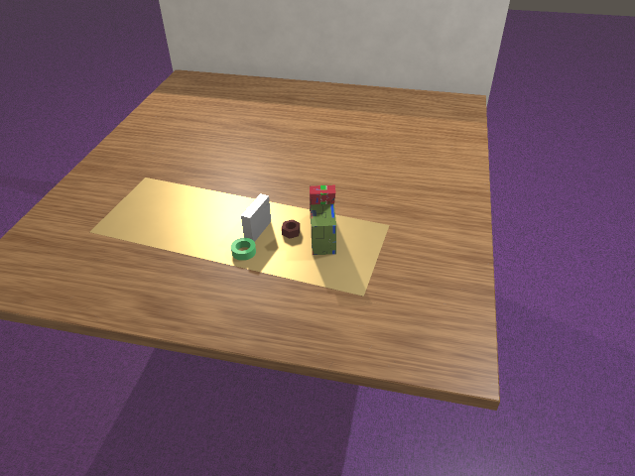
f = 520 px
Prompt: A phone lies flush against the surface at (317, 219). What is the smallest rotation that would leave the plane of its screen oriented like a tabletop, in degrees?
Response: about 0°

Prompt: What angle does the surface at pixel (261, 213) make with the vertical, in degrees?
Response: about 2°

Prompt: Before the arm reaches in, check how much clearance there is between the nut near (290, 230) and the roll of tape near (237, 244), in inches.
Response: about 2.8 inches

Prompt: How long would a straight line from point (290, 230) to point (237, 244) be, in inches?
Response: about 4.7 inches

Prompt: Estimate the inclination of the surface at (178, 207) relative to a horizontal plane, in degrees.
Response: about 0°

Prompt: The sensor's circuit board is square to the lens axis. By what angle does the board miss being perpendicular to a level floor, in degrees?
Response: about 41°

